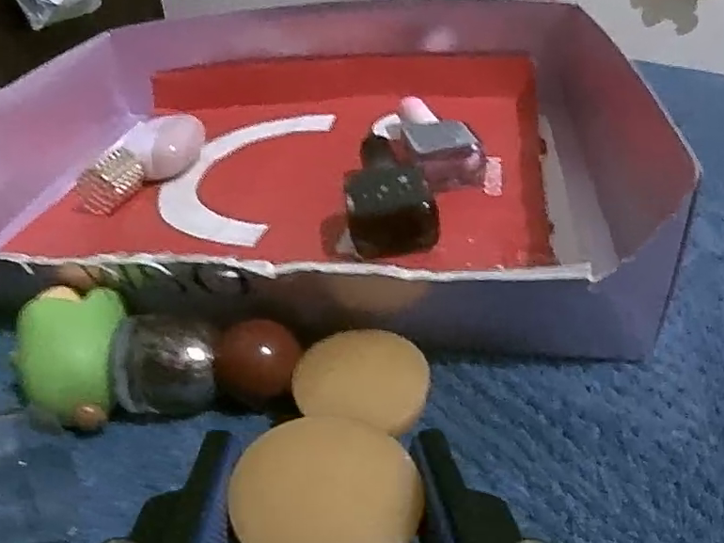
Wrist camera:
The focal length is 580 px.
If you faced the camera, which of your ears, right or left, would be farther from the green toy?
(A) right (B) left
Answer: (B)
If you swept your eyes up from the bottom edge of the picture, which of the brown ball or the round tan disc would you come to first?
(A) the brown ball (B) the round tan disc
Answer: (B)
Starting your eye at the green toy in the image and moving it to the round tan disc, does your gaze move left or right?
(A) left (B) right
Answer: (B)
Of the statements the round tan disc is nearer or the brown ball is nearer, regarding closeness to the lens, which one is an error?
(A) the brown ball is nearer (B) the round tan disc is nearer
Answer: (A)
